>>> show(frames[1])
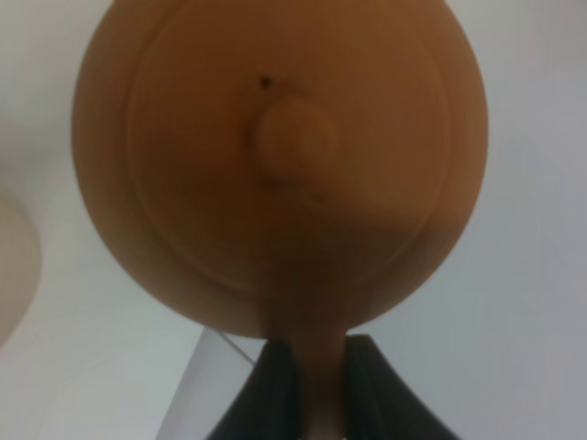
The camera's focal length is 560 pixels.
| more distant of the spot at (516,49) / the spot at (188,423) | The spot at (188,423) |
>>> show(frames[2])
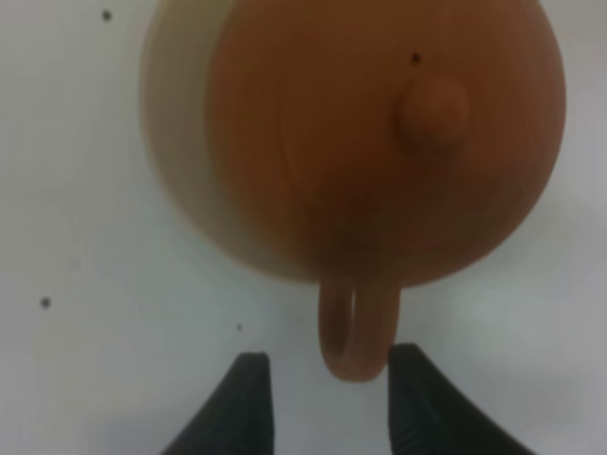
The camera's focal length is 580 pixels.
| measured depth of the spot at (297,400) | 20.3 centimeters |
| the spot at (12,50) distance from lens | 16.2 centimeters |
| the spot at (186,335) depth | 18.9 centimeters |
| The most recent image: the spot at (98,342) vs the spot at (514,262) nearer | The spot at (98,342) |
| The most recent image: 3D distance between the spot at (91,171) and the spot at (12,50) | 3.8 centimeters |
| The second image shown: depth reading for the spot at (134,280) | 18.2 centimeters |
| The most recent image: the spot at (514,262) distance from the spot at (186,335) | 12.2 centimeters |
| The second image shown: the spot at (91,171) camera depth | 17.3 centimeters |
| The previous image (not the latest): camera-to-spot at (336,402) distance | 10.4 centimeters |
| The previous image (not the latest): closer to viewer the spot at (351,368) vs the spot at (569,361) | The spot at (351,368) |
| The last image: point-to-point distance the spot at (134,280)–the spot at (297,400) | 7.0 centimeters |
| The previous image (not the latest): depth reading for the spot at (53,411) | 33.9 centimeters |
